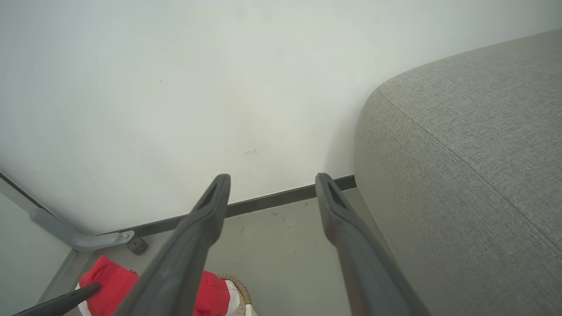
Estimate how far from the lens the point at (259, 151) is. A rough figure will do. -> 56 centimeters
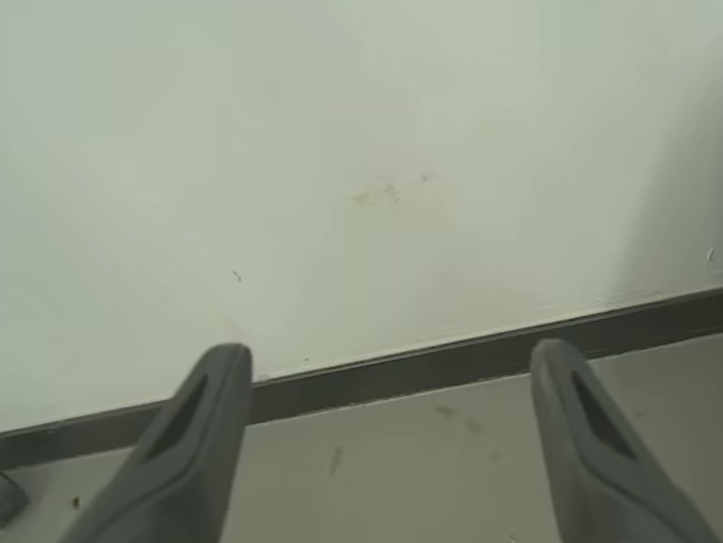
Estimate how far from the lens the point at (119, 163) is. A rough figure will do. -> 54 centimeters
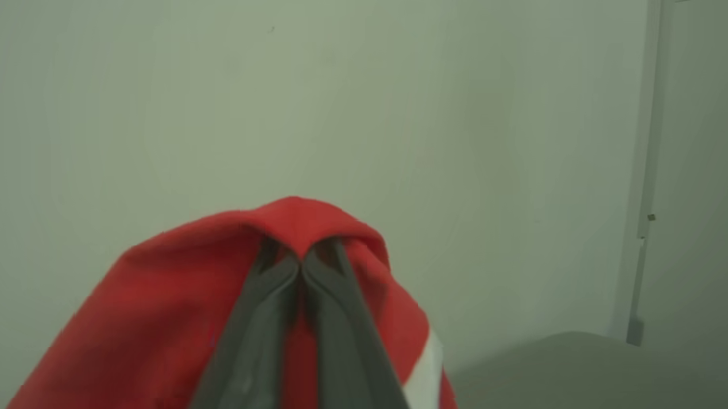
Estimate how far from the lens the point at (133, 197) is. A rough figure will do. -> 34 centimeters
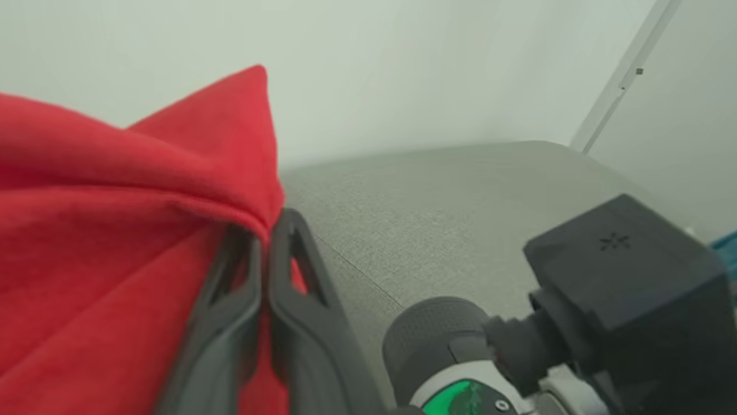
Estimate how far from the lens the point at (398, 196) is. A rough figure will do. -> 78 centimeters
